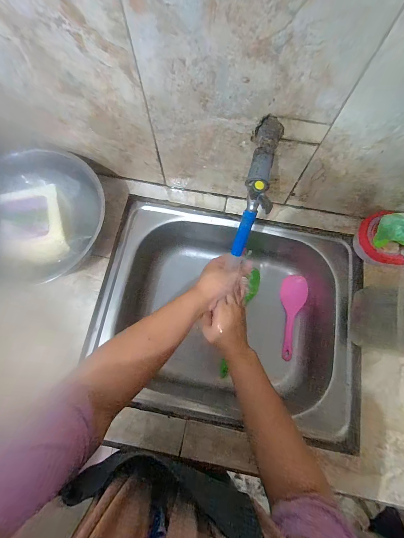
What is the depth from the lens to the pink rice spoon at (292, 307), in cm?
61.0
